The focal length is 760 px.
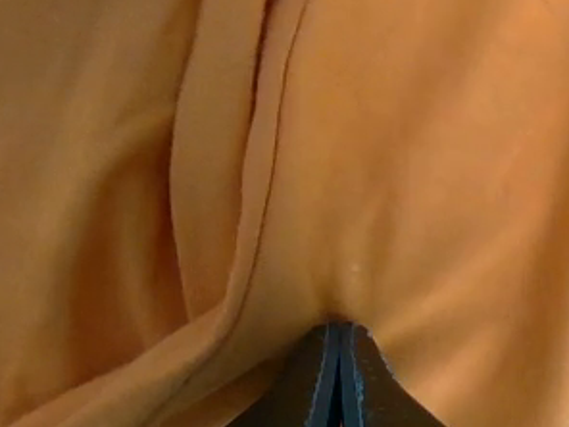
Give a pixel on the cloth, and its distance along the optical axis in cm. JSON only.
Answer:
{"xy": [112, 70], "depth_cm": 12.9}

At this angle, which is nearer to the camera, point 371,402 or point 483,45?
point 371,402

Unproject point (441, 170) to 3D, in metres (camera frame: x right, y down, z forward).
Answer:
(0.028, -0.008, 0.134)

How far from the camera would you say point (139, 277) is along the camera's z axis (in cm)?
13.8

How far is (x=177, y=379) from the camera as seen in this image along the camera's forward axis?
135mm

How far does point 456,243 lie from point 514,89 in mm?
29

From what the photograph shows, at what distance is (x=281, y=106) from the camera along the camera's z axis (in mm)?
130

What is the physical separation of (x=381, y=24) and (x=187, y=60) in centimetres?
3.4

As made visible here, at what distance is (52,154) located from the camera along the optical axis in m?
0.131

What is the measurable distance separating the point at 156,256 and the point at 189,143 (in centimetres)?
2.2

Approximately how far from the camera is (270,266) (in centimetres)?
13.3

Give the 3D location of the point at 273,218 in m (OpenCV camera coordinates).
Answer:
(-0.002, 0.001, 0.132)

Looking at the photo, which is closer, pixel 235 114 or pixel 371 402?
pixel 371 402

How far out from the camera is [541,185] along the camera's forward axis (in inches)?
5.41

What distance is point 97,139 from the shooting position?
0.131 m

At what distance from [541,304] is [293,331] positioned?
4.8 centimetres

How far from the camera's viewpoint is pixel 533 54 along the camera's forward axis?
0.132m
